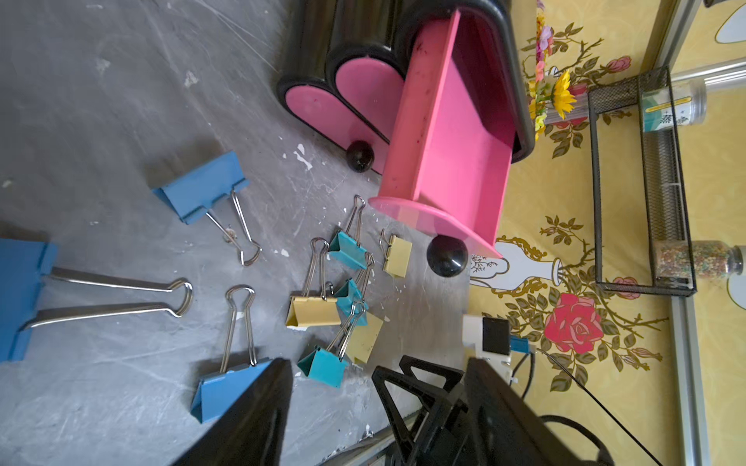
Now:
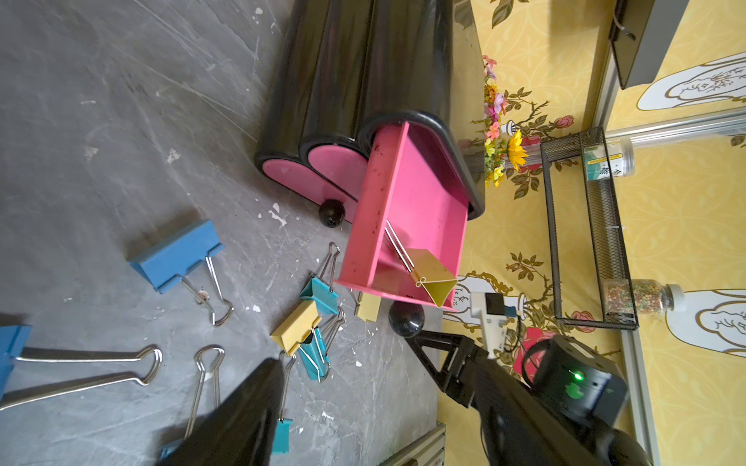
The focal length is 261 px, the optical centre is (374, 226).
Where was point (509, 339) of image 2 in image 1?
[541, 305]
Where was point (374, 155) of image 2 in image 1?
[417, 56]
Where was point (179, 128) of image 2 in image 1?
[195, 48]
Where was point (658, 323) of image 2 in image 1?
[717, 289]
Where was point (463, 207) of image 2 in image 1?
[506, 147]
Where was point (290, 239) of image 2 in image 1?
[316, 185]
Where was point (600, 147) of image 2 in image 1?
[663, 91]
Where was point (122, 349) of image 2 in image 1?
[153, 279]
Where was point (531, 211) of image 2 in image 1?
[572, 171]
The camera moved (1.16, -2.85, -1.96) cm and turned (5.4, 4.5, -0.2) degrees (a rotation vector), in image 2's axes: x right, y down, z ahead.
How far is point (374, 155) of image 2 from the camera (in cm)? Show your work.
In image 1: (417, 56)
Lens distortion: small, but non-square pixels can throw off triangulation
Depth by eye ~ 17.8 cm
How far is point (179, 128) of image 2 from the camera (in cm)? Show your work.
In image 1: (195, 48)
Lens distortion: small, but non-square pixels can throw off triangulation
Depth by eye ~ 20.0 cm
